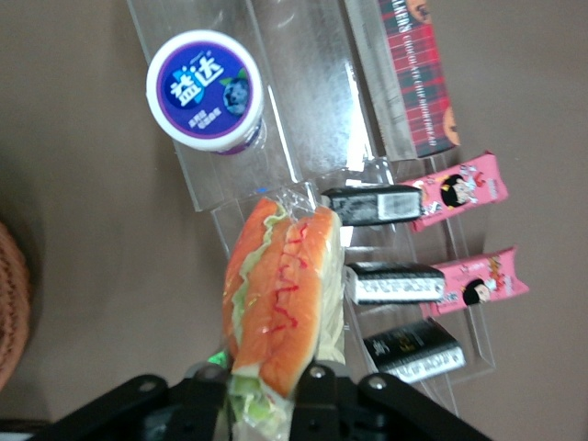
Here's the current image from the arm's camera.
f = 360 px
Which object, the white yogurt cup @ (204, 92) or the spot at pixel (236, 390), has more distance to the camera?
white yogurt cup @ (204, 92)

How much distance separates the camera from the spot at pixel (162, 63)? Use cm.
16.4

the camera and the spot at pixel (306, 229) less than 40 cm apart? Reply YES or NO.
YES

Which is farther from the spot the photo was taken from, the spot at pixel (495, 204) or the spot at pixel (94, 48)?
spot at pixel (495, 204)

What depth would a depth sensor at the camera report for the spot at pixel (496, 112)? Use cm.
42.5

Calculate the distance from the spot at pixel (496, 112) to the white yogurt cup @ (204, 92). Use cm.
39.1

